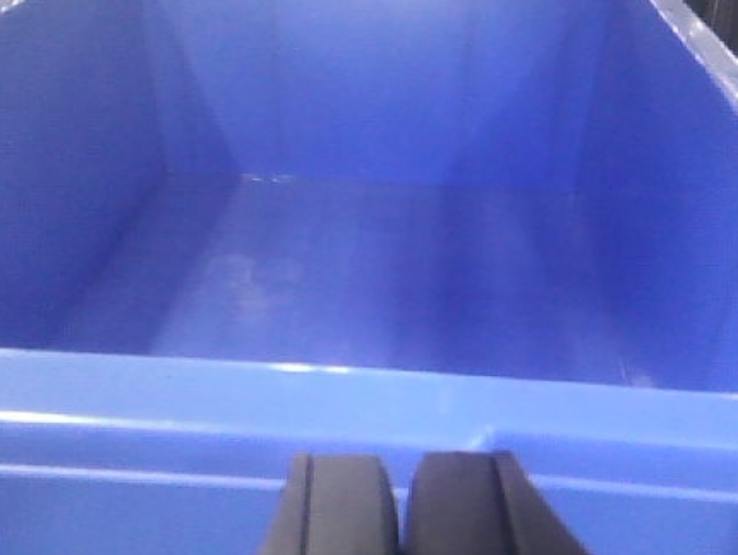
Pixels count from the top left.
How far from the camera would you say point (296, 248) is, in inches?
Around 22.0 inches
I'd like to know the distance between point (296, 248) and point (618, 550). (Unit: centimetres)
Around 38.2 centimetres
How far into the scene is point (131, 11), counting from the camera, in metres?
Around 0.574 metres
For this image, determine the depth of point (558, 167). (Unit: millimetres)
Around 626 millimetres
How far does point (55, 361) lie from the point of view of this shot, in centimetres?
Around 19.1 centimetres
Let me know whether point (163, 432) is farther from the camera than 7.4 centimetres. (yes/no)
Yes
